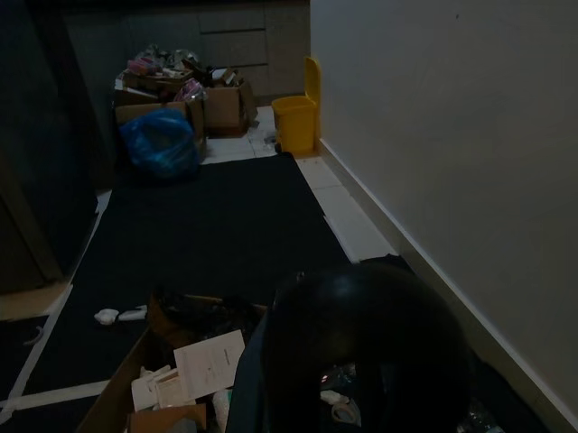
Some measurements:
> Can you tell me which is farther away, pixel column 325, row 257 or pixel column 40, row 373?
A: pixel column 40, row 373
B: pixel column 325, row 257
B
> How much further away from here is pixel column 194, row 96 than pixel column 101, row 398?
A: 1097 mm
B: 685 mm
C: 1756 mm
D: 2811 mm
A
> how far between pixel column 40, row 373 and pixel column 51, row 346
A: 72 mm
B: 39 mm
A
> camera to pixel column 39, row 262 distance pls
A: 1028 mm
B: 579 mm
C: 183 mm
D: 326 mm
A
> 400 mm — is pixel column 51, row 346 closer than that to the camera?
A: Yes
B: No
B
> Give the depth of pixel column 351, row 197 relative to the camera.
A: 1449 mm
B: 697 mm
A
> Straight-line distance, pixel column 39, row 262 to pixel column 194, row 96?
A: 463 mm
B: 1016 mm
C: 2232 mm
B
